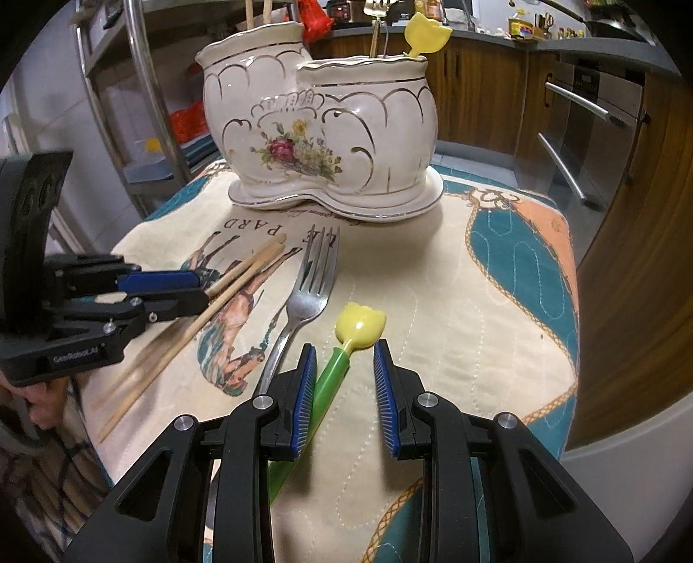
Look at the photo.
- pixel (x=393, y=70) depth (m): 0.103
- far object pixel (x=205, y=125) vs pixel (x=356, y=234): pixel (x=205, y=125)
- depth excess of pixel (x=257, y=231) over pixel (x=507, y=436) (m): 0.145
- lens-to-pixel (x=249, y=404) distance (m): 0.076
